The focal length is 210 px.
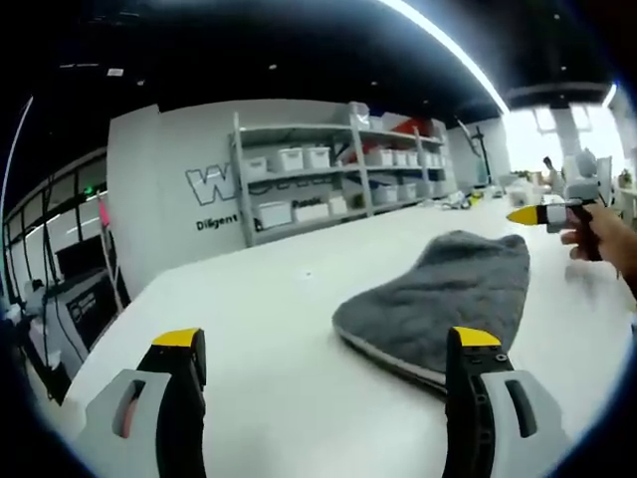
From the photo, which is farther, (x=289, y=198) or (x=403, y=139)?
(x=403, y=139)

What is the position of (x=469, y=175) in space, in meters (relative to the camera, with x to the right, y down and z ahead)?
(4.005, -1.691, 4.553)

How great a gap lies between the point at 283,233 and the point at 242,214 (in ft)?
1.92

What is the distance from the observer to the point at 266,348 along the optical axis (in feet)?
0.71

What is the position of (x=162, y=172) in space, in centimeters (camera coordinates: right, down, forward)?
(-190.2, -77.9, 191.1)

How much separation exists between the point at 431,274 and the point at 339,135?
9.647 feet

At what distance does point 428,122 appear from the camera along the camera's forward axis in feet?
14.44

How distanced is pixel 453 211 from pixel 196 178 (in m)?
2.58

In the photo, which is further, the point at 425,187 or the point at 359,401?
the point at 425,187

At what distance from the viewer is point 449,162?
4.44 metres

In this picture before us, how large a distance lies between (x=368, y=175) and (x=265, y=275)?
3.38 m

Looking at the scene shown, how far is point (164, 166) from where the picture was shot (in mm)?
1918

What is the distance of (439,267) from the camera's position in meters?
0.27

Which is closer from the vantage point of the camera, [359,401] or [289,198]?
[359,401]

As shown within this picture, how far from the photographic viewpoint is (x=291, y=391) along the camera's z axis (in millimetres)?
146

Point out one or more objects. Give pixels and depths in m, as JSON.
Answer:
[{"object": "white desk", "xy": [269, 308], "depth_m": 0.323}]

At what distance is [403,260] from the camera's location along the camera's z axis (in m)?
0.42

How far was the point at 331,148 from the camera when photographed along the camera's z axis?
10.030 feet
